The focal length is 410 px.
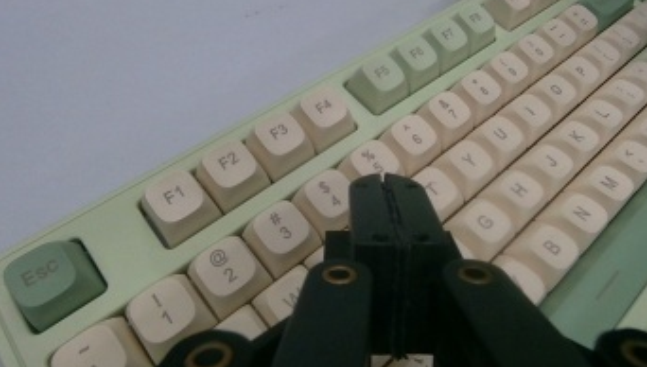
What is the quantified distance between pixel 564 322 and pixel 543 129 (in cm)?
7.5

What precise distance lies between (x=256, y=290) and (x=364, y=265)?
0.174ft

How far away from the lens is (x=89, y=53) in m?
0.212

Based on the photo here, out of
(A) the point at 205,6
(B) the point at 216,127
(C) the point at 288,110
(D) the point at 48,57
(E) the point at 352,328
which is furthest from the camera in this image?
(A) the point at 205,6

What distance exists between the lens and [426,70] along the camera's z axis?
16.0 centimetres

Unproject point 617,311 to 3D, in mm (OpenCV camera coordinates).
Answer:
(87, 38, 117)

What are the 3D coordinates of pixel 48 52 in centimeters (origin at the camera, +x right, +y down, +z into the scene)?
(-13.9, -6.6, 21.1)

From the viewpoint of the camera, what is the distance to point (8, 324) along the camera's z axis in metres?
0.110

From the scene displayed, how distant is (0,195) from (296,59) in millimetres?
141

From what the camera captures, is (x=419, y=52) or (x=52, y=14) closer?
(x=419, y=52)

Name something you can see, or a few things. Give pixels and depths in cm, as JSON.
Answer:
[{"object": "green Esc key", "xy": [53, 279], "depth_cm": 10.8}]

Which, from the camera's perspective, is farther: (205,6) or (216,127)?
(205,6)

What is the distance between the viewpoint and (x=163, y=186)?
123mm

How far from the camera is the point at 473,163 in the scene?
140 millimetres

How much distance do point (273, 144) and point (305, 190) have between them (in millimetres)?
19

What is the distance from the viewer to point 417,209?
0.084m

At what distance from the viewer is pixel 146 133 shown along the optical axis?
0.605ft

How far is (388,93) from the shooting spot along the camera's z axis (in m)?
0.152
